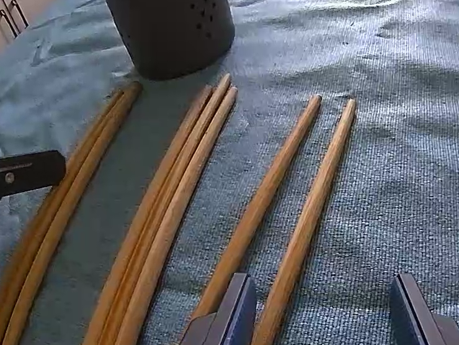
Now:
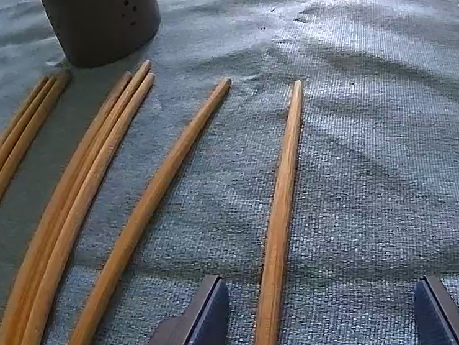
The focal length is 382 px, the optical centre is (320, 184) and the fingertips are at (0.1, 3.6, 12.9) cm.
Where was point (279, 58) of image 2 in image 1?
[368, 75]
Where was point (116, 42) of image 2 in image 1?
[191, 54]
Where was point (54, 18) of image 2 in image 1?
[124, 27]
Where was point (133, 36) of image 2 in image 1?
[208, 48]
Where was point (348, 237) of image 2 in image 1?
[456, 260]
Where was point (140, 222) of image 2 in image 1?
[242, 245]
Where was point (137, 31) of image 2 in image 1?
[213, 43]
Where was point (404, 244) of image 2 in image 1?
out of view
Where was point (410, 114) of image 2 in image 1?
out of view
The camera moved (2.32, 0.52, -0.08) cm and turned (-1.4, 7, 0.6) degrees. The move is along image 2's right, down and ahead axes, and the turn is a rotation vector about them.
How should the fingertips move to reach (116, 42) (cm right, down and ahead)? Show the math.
In image 1: (191, 54)
Lens distortion: too large to triangulate
Estimated depth ≈ 20.4 cm
Right of the camera ≈ -12.9 cm
Down from the camera ≈ -9.0 cm
Offset = (right, down, depth) − fingertips = (-12.9, -9.0, 20.4) − (0.1, 3.6, 12.9) = (-13.0, -12.6, 7.5) cm
Between the fingers? no
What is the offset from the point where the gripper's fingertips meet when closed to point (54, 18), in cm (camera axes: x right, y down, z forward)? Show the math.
In image 1: (124, 27)
Lens distortion: too large to triangulate
Estimated depth ≈ 17.8 cm
Right of the camera ≈ -16.6 cm
Down from the camera ≈ -10.3 cm
Offset = (right, down, depth) − fingertips = (-16.6, -10.3, 17.8) − (0.1, 3.6, 12.9) = (-16.7, -13.9, 4.9) cm
Between the fingers? no
